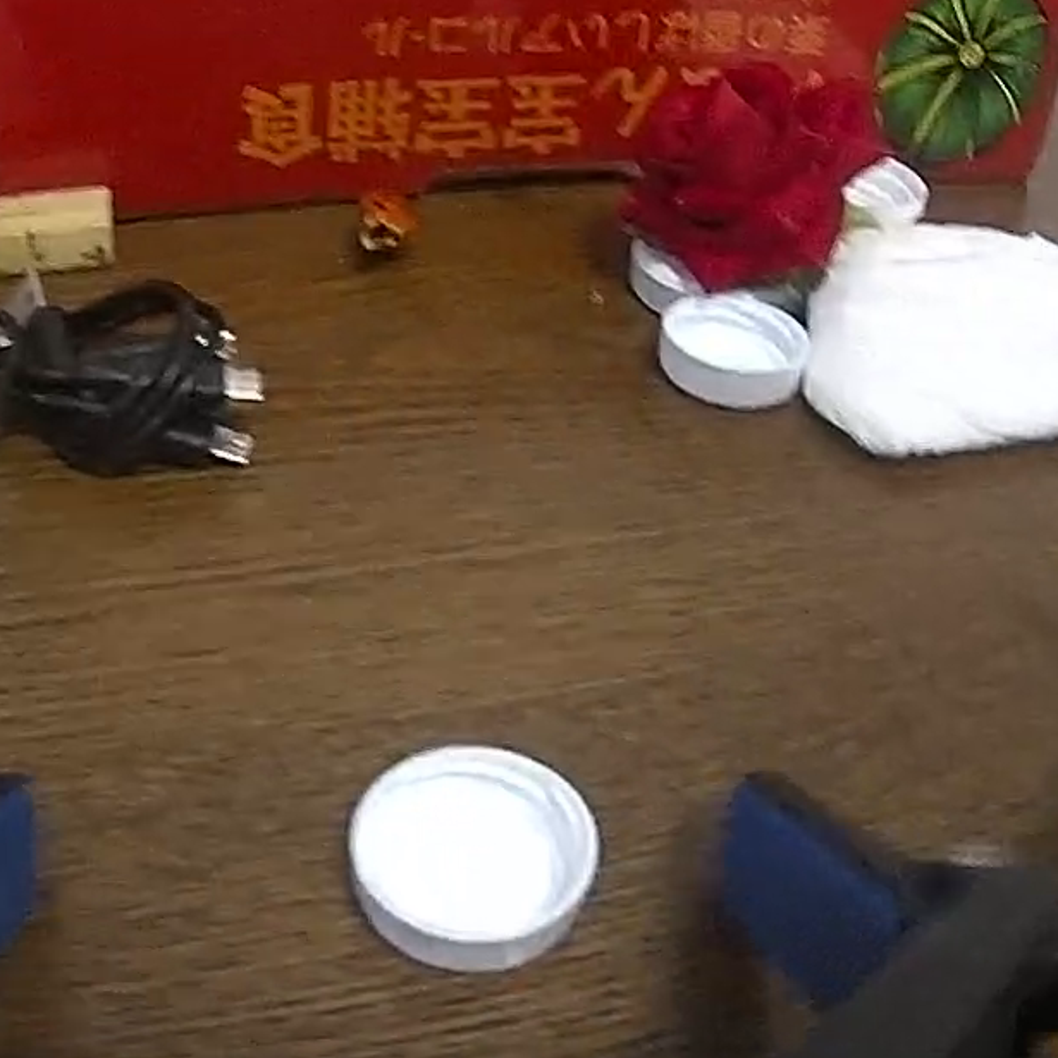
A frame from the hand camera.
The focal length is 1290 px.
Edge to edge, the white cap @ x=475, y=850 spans 3 centimeters.
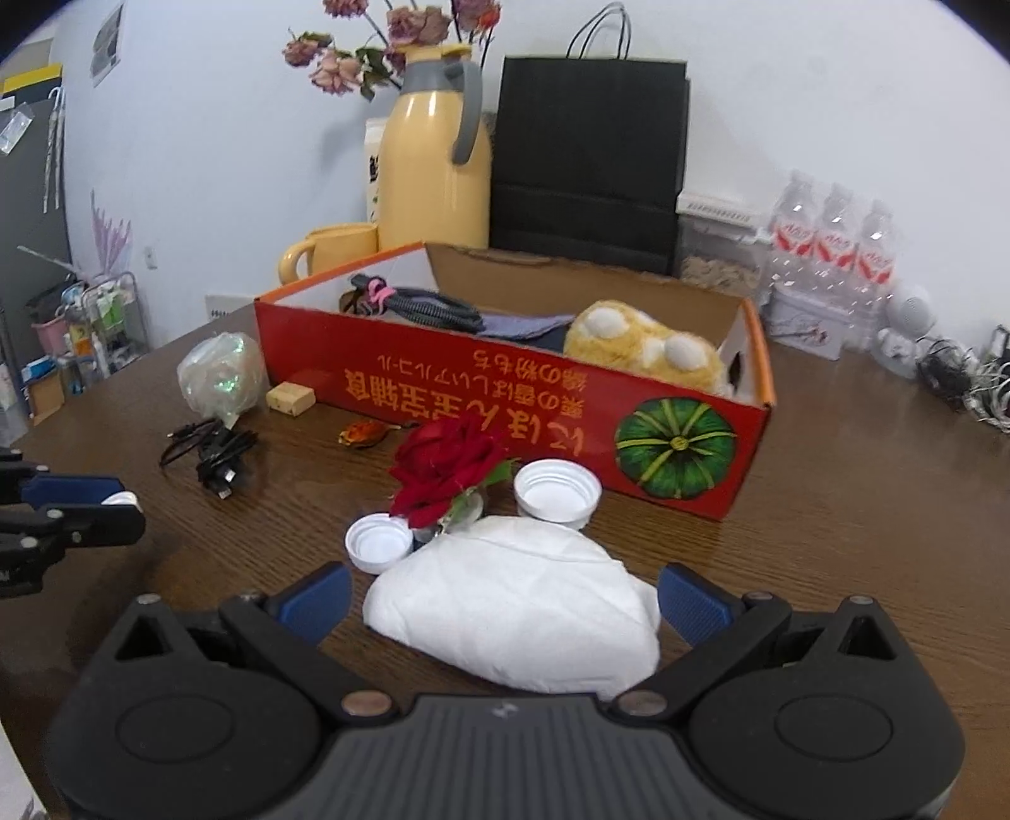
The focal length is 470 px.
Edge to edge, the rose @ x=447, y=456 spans 5 centimeters.
